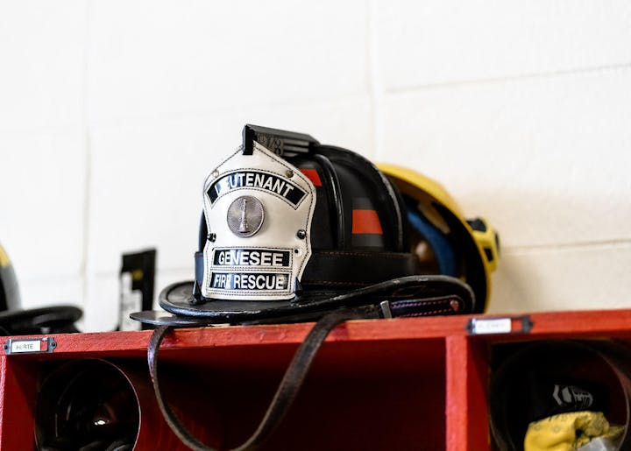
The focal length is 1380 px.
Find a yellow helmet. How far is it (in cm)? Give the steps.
Location: (447, 232)
Edges: (387, 164), (489, 297)
Size in the image = √((489 - 387)² + (297 - 164)²) = 168 px
True size ≈ 19.0 cm
Depth = focal length · true size / size in the image = 1380 · 19.0 / 168 = 156.1 cm
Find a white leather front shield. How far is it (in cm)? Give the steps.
Location: (256, 228)
Edges: (249, 298), (265, 147)
Size in the image = √((265 - 249)² + (298 - 147)²) = 152 px
True size ≈ 14.9 cm
Depth = focal length · true size / size in the image = 1380 · 14.9 / 152 = 135.3 cm
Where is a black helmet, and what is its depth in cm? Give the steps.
Location: (301, 238)
Edges: (199, 236), (467, 285)
Size in the image = √((467 - 199)² + (285 - 236)²) = 272 px
True size ≈ 27.1 cm
Depth = focal length · true size / size in the image = 1380 · 27.1 / 272 = 137.5 cm
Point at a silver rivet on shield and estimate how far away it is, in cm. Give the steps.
Location: (245, 216)
Edges: (239, 236), (251, 196)
Size in the image = √((251 - 239)² + (236 - 196)²) = 42 px
True size ≈ 4.1 cm
Depth = focal length · true size / size in the image = 1380 · 4.1 / 42 = 134.7 cm
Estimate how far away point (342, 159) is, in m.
1.432
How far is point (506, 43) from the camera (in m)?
1.701
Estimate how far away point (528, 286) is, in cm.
164.5
